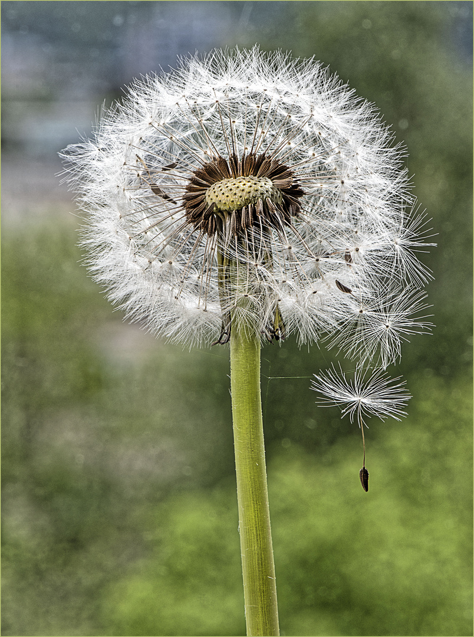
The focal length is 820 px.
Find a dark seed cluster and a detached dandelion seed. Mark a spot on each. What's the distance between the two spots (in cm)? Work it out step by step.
Dark seed cluster: at (242, 193), depth: about 9.6 cm
Detached dandelion seed: at (362, 398), depth: about 10.8 cm
Gap across the image: about 3.0 cm
Depth gap = 10.8 - 9.6 = 1.2 cm
Distance = sqrt(gap across the image^2 + depth gap^2) = sqrt(3.0^2 + 1.2^2) = 3.2 cm
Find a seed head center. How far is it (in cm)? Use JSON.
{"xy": [242, 192], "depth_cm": 9.6}
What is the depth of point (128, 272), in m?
0.111
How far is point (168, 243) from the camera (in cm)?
10.9
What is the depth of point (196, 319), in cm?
10.8
